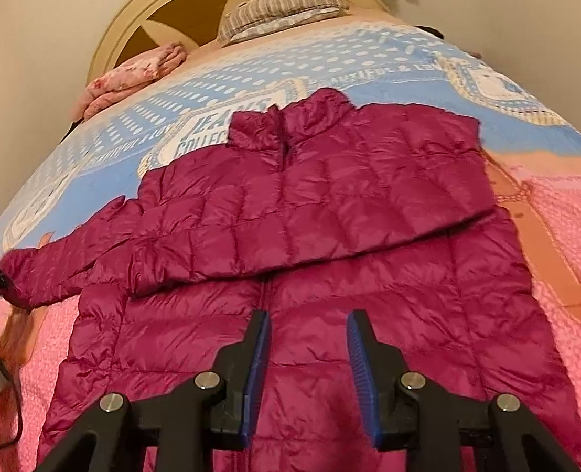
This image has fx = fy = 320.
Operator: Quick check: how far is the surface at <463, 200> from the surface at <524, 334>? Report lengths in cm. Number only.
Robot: 12.2
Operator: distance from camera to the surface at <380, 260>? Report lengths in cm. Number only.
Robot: 21.8
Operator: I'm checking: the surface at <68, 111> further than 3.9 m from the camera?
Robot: No
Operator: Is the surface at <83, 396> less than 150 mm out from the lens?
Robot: No
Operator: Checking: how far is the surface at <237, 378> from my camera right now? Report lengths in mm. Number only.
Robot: 76
